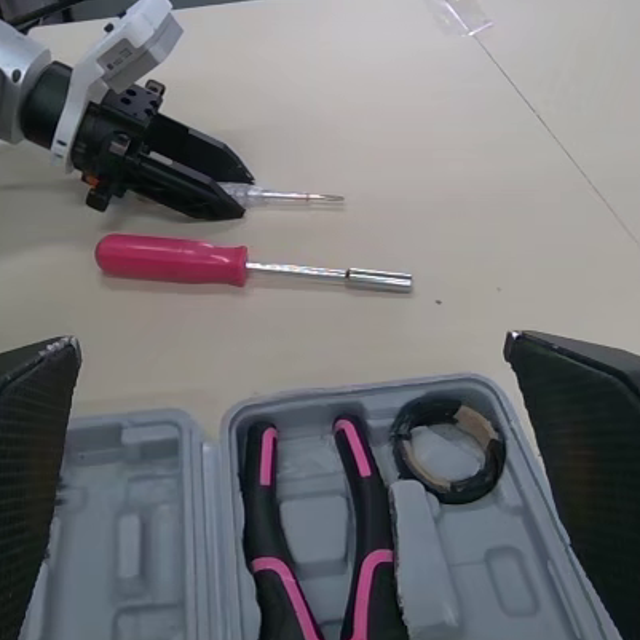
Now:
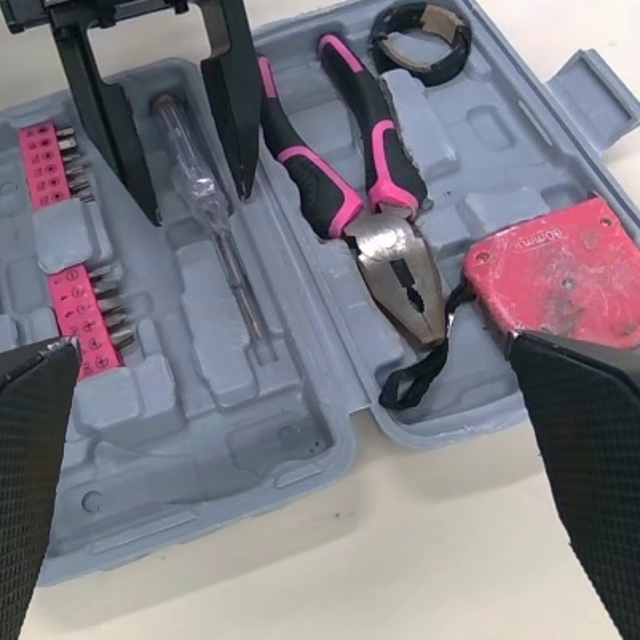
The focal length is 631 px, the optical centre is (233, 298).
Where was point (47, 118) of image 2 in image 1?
hidden
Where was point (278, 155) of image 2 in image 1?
[251, 562]
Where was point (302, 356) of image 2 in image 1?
out of view
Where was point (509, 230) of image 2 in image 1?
out of view
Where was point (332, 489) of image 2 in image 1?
out of view
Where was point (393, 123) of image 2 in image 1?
[391, 554]
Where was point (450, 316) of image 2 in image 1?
out of view
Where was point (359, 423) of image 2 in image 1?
out of view
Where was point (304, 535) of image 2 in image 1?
out of view
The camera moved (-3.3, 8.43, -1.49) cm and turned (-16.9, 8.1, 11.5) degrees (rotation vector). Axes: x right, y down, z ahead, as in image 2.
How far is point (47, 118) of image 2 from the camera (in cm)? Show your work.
Same point in image 1: hidden, so can't triangulate
Depth by eye ≈ 28.1 cm
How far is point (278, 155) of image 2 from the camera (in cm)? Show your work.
Same point in image 1: (251, 562)
Lens distortion: small
Without the rotation = (251, 562) rotated by (16.9, -8.1, -11.5) degrees = (194, 364)
Parallax in y = 364 − 155 = 209 px
Pixels from centre = 364 − 298 = 66 px
Depth = (focal length × move down − pixels from centre × move ahead) / parallax = (631 × 8.43 − 66 × (-1.49)) / 209 = (5319.33 − (-98.34)) / 209 = 5417.67 / 209 = 25.9 cm
